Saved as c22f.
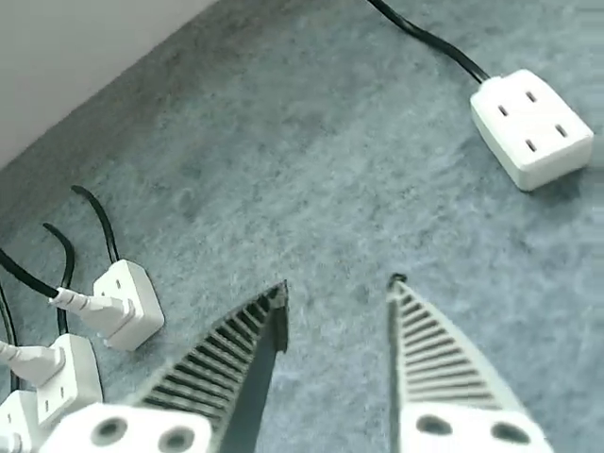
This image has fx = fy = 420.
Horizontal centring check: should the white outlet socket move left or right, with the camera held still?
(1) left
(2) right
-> (2) right
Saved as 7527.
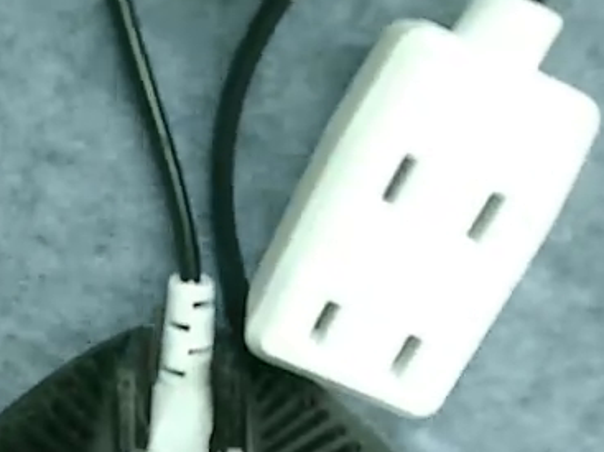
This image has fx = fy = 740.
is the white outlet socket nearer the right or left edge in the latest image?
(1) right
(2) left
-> (1) right
